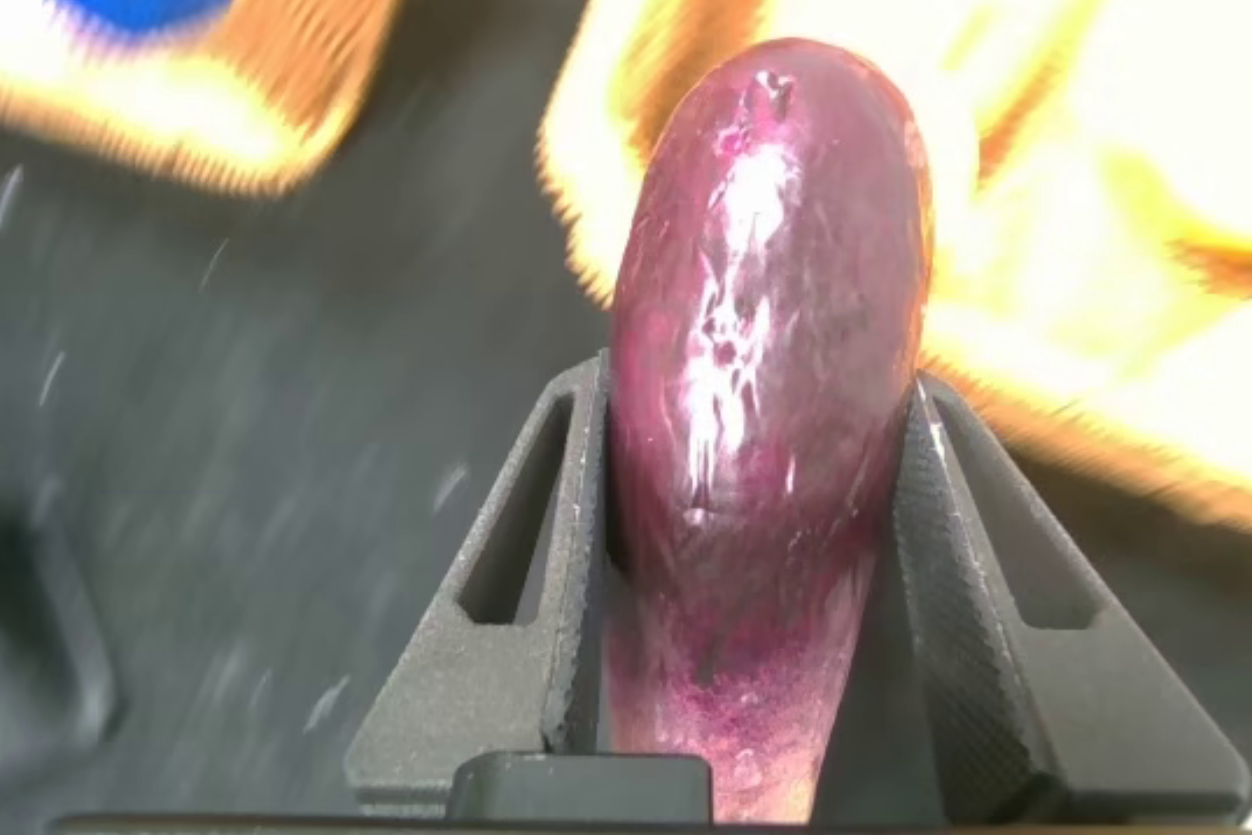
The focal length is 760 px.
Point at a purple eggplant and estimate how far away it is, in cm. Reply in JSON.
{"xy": [763, 299], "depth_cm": 9.4}
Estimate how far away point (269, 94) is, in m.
0.199
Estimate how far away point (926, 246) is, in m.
0.108
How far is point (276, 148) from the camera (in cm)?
21.6
